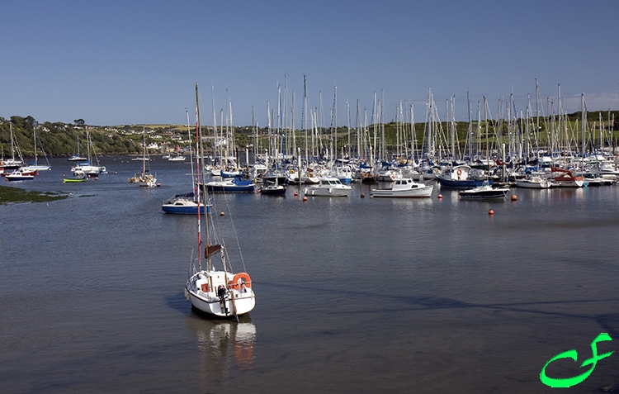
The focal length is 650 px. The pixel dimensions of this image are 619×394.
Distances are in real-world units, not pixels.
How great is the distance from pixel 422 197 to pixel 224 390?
5409cm

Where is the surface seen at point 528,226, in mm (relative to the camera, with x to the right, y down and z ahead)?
(15884, 2154, 47344)

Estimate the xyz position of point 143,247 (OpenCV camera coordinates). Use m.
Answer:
(-10.15, 3.07, 39.84)

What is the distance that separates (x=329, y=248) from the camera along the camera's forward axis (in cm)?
3881

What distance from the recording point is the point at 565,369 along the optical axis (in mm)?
18281

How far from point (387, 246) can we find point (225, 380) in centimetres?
2230

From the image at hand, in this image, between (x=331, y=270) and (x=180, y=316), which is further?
(x=331, y=270)

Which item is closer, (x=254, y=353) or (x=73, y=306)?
(x=254, y=353)

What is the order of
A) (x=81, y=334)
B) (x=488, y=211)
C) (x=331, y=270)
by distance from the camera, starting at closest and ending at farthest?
(x=81, y=334) < (x=331, y=270) < (x=488, y=211)

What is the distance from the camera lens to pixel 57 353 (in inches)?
798

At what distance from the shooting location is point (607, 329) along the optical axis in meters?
21.6

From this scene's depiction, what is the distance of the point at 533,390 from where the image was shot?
55.7 ft

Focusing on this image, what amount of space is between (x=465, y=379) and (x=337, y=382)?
345cm

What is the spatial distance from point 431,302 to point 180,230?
26071 mm

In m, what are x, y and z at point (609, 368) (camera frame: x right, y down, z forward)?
(8.35, 4.78, 18.19)

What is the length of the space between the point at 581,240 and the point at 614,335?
20896 mm

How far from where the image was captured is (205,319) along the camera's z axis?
2338 cm

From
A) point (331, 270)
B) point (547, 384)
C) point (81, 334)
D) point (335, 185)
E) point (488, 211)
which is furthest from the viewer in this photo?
point (335, 185)

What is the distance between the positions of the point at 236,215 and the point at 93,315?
3277cm

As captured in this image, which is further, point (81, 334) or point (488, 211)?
point (488, 211)

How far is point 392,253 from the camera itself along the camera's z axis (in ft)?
120

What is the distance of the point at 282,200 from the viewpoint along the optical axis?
232 feet

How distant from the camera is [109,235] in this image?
149 feet
